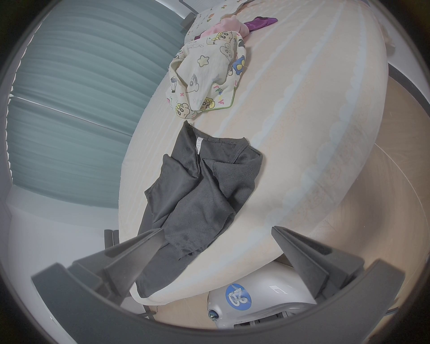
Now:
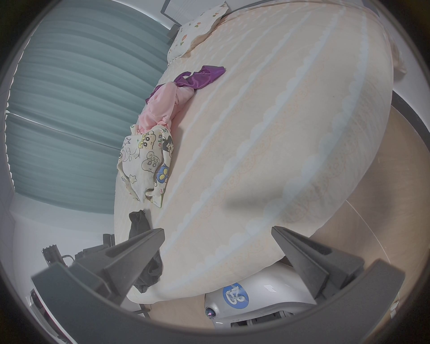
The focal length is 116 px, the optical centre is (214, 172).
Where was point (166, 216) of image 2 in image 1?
[251, 101]
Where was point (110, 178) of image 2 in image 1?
[114, 167]
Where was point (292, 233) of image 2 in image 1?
on the gripper
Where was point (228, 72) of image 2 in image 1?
[281, 21]
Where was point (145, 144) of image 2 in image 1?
[223, 37]
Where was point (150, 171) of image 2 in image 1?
[227, 57]
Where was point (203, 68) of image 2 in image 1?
[256, 18]
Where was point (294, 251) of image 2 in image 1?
on the gripper
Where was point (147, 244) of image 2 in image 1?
on the gripper
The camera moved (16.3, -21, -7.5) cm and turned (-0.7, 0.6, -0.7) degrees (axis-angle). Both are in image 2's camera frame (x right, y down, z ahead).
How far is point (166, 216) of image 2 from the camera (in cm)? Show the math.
In image 1: (251, 101)
Lens distortion: too large to triangulate
Estimated depth ≈ 23.5 cm
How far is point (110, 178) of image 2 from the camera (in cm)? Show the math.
In image 1: (114, 167)
Lens distortion: too large to triangulate
Estimated depth ≈ 155.1 cm
